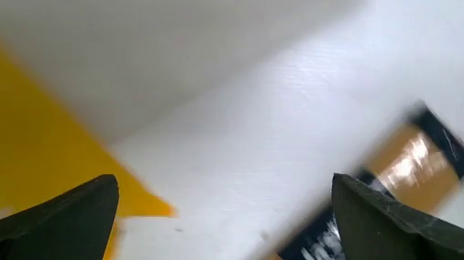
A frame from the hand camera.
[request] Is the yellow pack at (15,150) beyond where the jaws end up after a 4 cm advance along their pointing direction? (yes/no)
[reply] no
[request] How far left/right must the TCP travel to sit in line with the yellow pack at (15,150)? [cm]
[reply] left by 10.4 cm
